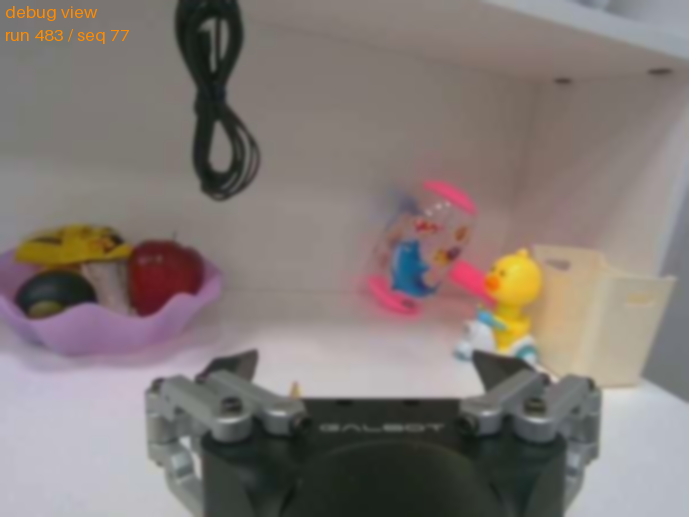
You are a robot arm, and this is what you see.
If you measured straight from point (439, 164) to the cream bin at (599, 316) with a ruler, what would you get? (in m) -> 0.293 meters
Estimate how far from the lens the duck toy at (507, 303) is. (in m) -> 0.470 meters
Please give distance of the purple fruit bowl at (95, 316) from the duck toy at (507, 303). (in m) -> 0.384 meters
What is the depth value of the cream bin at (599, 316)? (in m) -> 0.434 meters
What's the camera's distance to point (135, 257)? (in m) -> 0.433 meters
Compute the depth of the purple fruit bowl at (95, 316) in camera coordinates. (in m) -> 0.355 meters
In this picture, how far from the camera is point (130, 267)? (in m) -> 0.436 meters
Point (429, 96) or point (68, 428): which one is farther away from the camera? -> point (429, 96)
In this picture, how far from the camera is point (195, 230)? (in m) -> 0.559 meters
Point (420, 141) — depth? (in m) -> 0.611 meters
